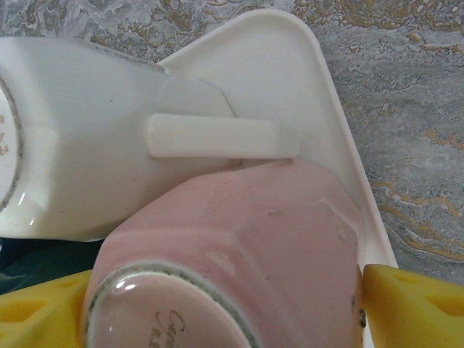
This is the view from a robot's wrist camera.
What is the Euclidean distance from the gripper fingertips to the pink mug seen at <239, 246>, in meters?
0.043 m
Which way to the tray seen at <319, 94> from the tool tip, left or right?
right
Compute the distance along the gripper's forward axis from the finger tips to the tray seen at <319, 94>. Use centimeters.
8.0 cm
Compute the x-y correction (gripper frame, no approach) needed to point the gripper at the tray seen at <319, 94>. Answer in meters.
0.044 m right, 0.047 m up
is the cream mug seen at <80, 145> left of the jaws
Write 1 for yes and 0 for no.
1
